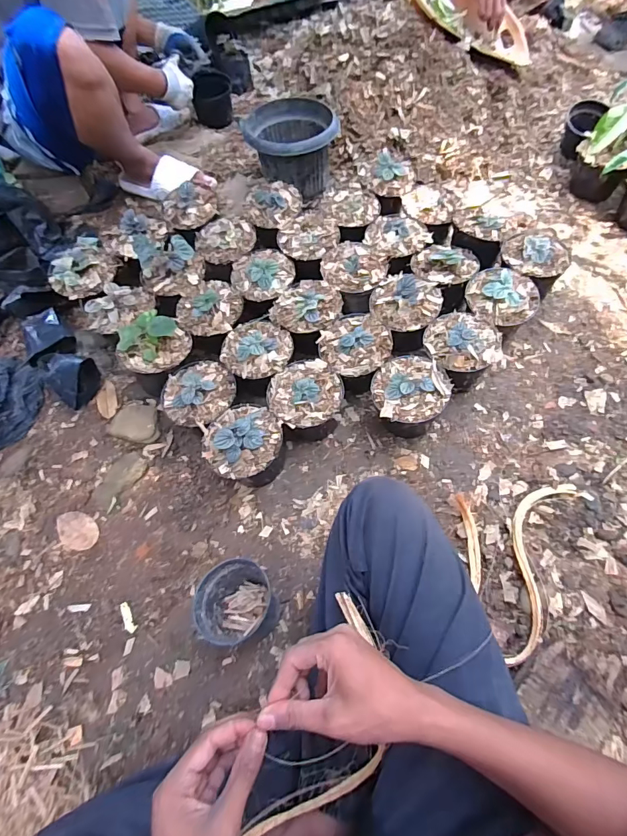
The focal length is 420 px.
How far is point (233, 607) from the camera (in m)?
0.643
